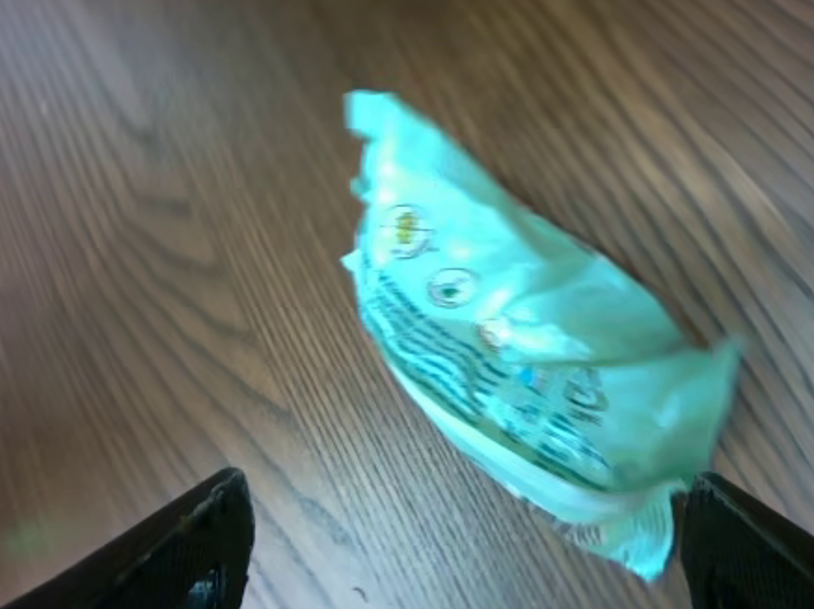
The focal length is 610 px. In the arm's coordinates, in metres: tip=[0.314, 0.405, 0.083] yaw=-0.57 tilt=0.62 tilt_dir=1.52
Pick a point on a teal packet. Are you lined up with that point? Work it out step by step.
Teal packet: pixel (541, 358)
Spot straight below the gripper: (532, 453)
Offset right in the image ~ 0.002 m
Offset up in the image ~ 0.021 m
Image right, in the arm's axes = (cos(yaw), sin(yaw)) = (cos(-0.57), sin(-0.57)) = (0.842, -0.540)
Image up, in the arm's axes = (-sin(yaw), cos(yaw)) = (0.540, 0.842)
Move = offset right * image right + offset up * image up = 0.002 * (0.842, -0.540) + 0.021 * (0.540, 0.842) = (0.013, 0.017) m
Goal = tip + move = (0.314, 0.405) + (0.013, 0.017) = (0.327, 0.422) m
Distance to move = sqrt(0.013**2 + 0.017**2) = 0.021 m
Lined up (within 0.02 m)? 0.021 >= 0.02, so no
